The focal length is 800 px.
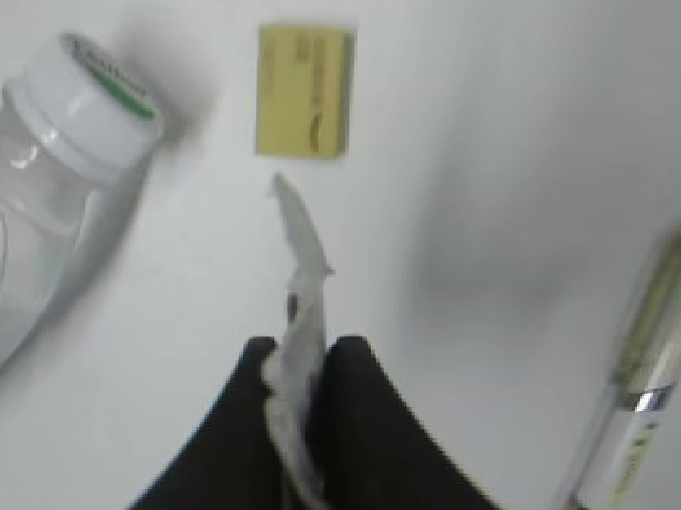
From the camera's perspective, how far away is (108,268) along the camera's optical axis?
220 mm

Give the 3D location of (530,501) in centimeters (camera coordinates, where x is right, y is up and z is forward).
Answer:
(5.4, -7.0, 23.2)

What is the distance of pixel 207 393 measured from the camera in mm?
229

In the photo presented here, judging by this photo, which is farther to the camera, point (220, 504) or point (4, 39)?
point (4, 39)

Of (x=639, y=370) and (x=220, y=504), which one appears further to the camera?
(x=639, y=370)

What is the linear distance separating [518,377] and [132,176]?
4.65 inches

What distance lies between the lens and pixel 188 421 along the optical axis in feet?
0.759

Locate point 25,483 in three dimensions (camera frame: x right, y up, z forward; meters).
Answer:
(-0.094, -0.068, 0.240)

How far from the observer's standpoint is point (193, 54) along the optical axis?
0.202 m

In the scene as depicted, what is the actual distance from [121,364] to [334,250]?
0.070 meters

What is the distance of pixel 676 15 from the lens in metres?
0.192

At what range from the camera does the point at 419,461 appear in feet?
0.280

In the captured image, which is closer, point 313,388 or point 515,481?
point 313,388

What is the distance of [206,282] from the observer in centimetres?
21.9

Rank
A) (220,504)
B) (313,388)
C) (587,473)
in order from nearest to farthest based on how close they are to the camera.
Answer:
(220,504) → (313,388) → (587,473)

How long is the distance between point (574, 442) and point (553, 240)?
0.059 meters

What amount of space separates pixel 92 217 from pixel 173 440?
6.9 centimetres

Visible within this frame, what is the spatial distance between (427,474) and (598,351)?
148 mm

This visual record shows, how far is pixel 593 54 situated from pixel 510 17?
2.2cm

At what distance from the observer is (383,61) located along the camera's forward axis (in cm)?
20.0

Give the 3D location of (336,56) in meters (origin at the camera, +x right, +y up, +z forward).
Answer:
(-0.001, 0.048, 0.190)

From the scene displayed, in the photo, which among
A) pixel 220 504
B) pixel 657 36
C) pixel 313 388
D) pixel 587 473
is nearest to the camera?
pixel 220 504

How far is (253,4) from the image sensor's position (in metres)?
0.198
